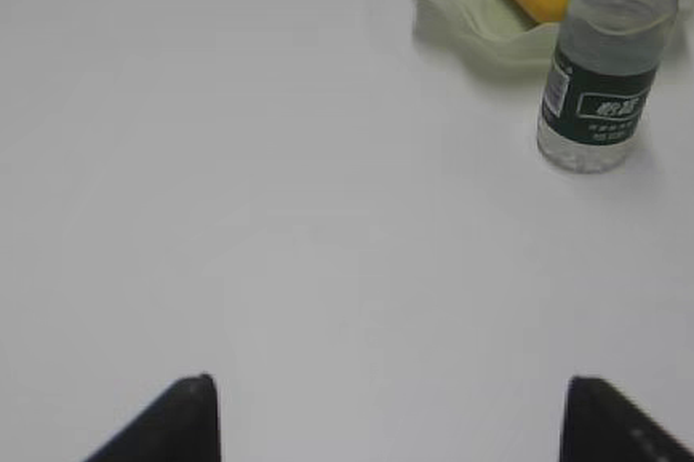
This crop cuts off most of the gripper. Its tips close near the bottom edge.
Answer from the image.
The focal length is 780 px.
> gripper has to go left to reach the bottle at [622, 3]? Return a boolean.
False
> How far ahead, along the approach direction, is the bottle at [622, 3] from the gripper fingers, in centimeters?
Approximately 31.4cm
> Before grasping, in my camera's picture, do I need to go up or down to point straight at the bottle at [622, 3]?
Up
